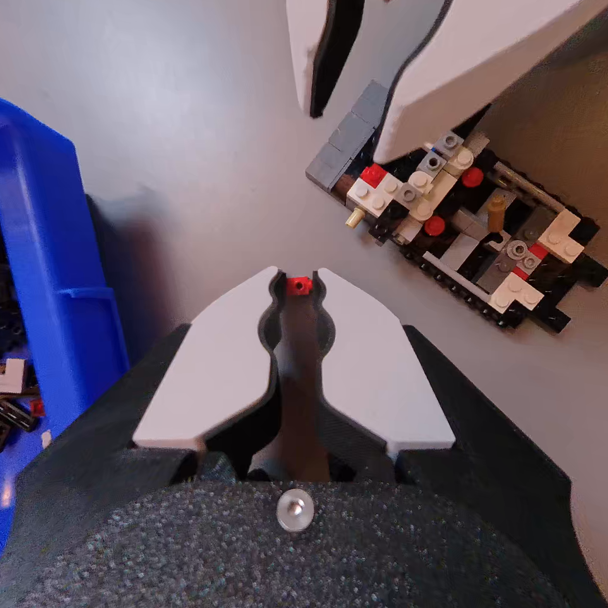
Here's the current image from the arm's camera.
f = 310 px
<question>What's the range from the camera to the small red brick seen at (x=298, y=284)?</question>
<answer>5.7 inches</answer>
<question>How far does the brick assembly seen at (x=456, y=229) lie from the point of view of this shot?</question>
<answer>5.3 inches</answer>
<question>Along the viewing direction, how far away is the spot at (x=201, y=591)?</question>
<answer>1.6 inches</answer>
